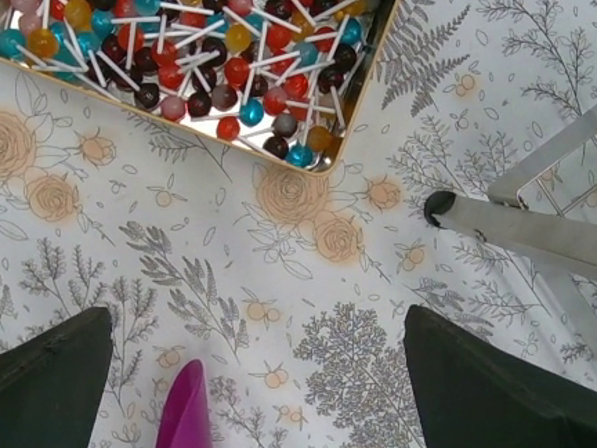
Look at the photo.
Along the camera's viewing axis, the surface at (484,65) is 13.3 inches out.
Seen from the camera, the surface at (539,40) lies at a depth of 13.4 inches.
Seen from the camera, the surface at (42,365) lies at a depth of 3.9 inches.
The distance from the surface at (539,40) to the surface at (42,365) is 13.4 inches.
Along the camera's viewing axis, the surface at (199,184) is 12.6 inches out.
